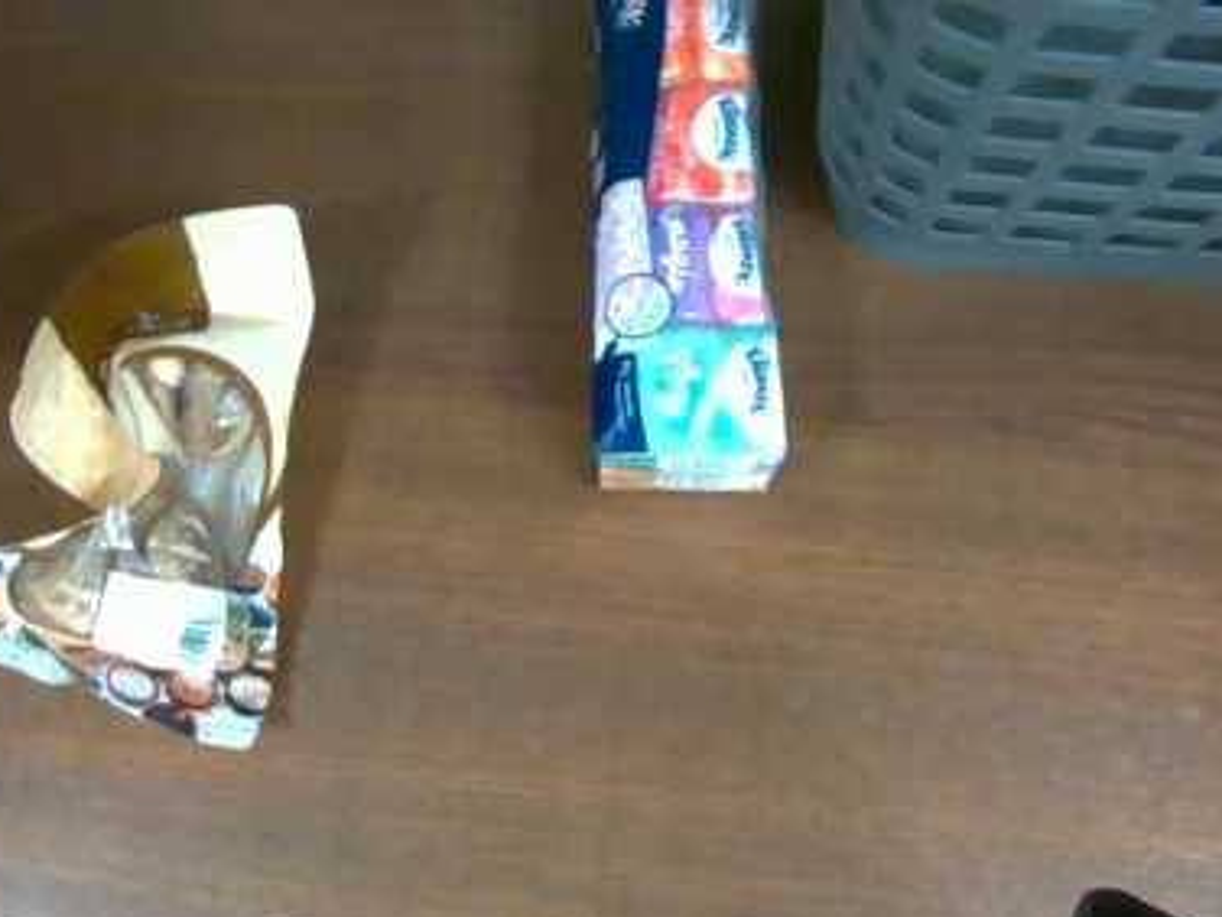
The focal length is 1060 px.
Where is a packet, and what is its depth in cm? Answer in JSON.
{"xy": [121, 606], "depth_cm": 41.3}
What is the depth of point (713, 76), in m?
0.43
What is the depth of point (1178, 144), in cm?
35.1
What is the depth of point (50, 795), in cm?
44.0
